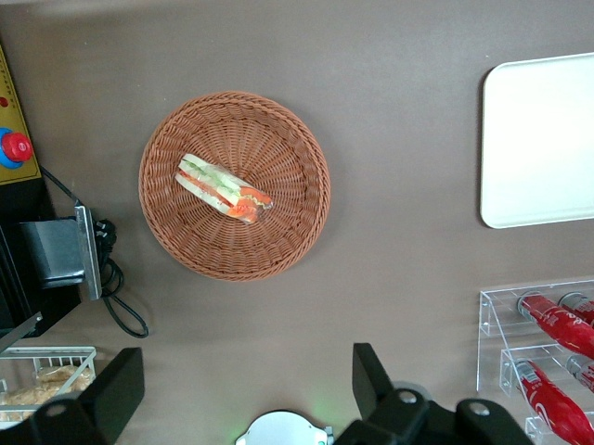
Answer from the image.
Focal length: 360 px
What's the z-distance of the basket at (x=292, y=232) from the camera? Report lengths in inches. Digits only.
23.8
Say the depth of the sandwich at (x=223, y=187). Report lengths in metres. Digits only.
0.500
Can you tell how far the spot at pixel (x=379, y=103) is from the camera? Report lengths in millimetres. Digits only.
573
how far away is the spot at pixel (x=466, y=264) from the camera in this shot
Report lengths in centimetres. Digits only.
64.4
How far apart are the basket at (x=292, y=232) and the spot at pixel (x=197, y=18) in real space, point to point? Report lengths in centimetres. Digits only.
36.0
